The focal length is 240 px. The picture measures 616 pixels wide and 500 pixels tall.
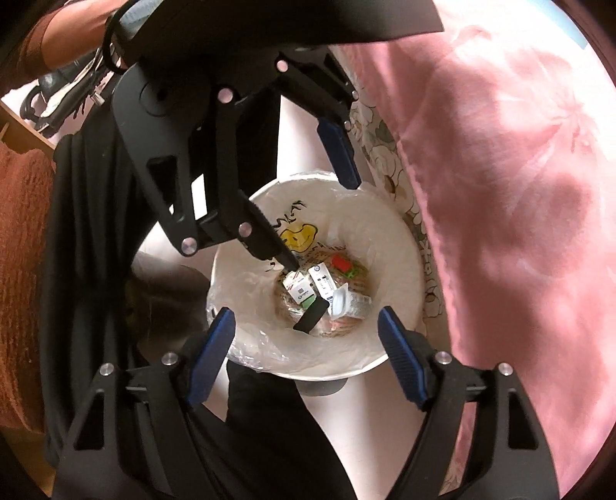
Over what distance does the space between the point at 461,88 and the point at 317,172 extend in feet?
0.678

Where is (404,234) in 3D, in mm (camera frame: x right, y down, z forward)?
(111, -20, 250)

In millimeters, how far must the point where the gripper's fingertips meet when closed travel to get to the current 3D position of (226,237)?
63

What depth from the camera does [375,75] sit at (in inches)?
5.67

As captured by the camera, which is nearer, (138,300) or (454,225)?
(454,225)

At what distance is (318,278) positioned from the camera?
0.475m

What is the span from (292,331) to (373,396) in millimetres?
258

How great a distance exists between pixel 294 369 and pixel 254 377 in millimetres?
106

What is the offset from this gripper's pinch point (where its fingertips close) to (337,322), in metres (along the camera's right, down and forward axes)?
(0.062, 0.103, 0.324)

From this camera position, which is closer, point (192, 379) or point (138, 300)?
point (192, 379)

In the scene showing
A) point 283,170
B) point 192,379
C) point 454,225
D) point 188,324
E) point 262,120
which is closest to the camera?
point 192,379

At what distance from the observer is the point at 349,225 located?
0.351 meters

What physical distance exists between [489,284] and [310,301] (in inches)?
15.90

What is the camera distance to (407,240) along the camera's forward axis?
0.247m

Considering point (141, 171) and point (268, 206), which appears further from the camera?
point (268, 206)

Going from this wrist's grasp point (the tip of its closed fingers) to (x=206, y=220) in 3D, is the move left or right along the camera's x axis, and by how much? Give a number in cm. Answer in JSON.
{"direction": "left", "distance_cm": 4.2}

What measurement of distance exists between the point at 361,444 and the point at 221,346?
1.866 ft

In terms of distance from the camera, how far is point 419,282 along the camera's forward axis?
23.3 cm

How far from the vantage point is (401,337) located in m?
0.087

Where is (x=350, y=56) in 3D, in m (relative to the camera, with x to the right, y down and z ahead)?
(0.045, -0.193, 0.169)

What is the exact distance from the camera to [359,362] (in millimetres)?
237

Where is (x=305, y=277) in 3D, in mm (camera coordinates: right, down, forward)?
(0, 51, 481)

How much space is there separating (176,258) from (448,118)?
68.9 cm

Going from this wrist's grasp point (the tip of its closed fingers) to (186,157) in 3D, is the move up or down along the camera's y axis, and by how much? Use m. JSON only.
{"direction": "up", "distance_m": 0.072}

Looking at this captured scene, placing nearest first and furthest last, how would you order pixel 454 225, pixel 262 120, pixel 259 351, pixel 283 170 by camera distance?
pixel 454 225, pixel 259 351, pixel 262 120, pixel 283 170

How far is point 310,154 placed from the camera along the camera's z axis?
0.617 metres

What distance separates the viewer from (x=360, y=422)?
439 millimetres
